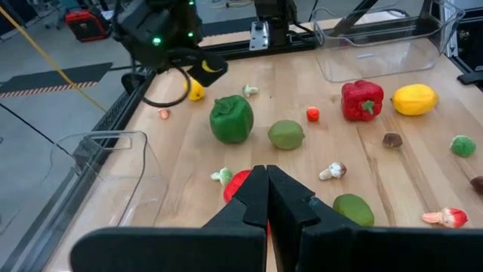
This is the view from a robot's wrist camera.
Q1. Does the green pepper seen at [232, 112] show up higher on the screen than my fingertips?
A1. Yes.

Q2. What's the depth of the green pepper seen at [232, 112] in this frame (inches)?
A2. The range from the camera to the green pepper seen at [232, 112] is 16.4 in.

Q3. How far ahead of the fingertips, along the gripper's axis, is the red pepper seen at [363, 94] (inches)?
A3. In the gripper's forward direction, the gap from the tips to the red pepper seen at [363, 94] measures 12.6 in.

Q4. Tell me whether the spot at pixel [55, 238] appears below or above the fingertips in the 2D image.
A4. In the 2D image, the spot at pixel [55, 238] is below the fingertips.

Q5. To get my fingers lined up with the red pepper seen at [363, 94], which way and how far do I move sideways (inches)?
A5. The lateral shift required before the jaws line up with the red pepper seen at [363, 94] is 7.6 in right.

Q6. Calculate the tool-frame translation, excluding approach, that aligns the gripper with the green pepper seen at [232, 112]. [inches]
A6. In the gripper frame, pointing the fingers straight at the green pepper seen at [232, 112] calls for a shift of 1.2 in left and 1.8 in down.

